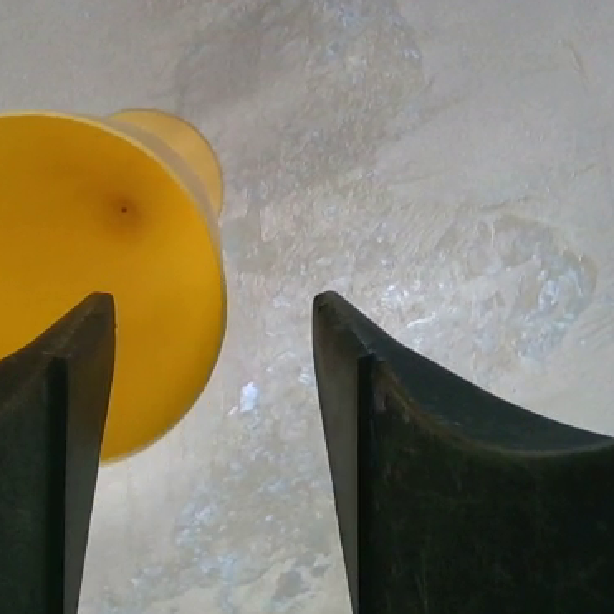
### Distance the end effector must still advance to come level with the yellow bowl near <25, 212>? Use inches. Leave out the unit.
1.8

### Tell me the sideways distance I'd have to cover to line up with the yellow bowl. Use inches. Leave out the unit. Positive means right.
-2.2

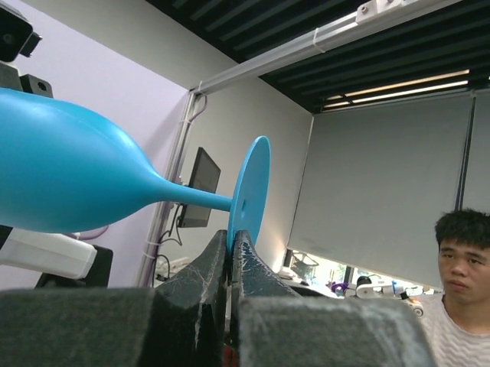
### Distance the end effector must still advance to come level with the blue foot disc? Use inches. Leave out the unit.
0.4

### Tell me the sideways distance I'd have to cover to line up with the blue foot disc. Use inches. Leave out the unit. Count right as positive.
0.2

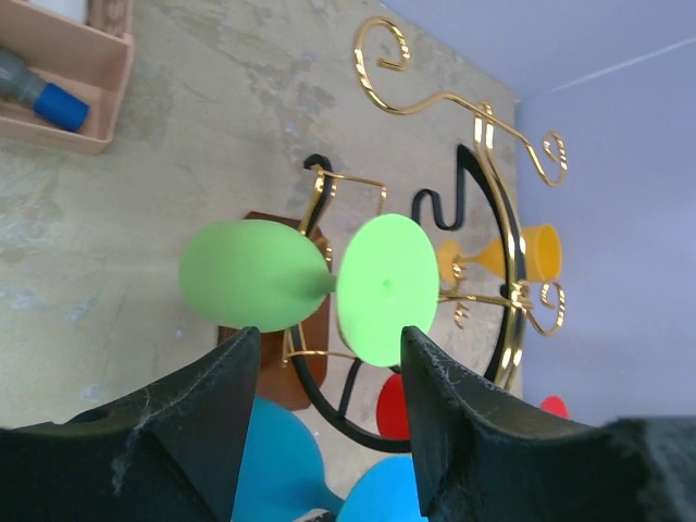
### Distance the end effector must still advance to come level with the gold curl near <470, 106>? Use inches. Leave out the unit.
7.2

### Tell me the sideways distance I'd have to cover to line up with the gold curl near <470, 106>. Use inches. Leave out the unit. Use signs: + is right.
3.4

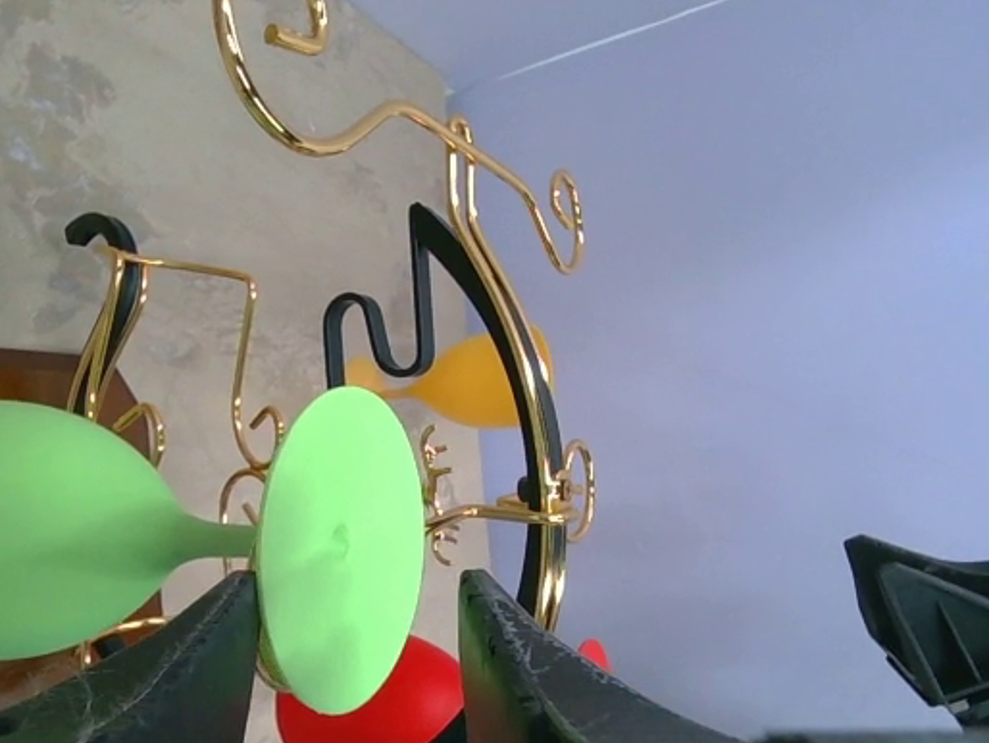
### Distance the end effector must still advance to come level with the gold curl near <337, 145>? Use inches. Leave out the unit.
4.2

### Tell me the sideways distance I'd have to cover to line up with the gold curl near <337, 145>. Use inches. Leave out the unit. Count right as positive.
-0.3

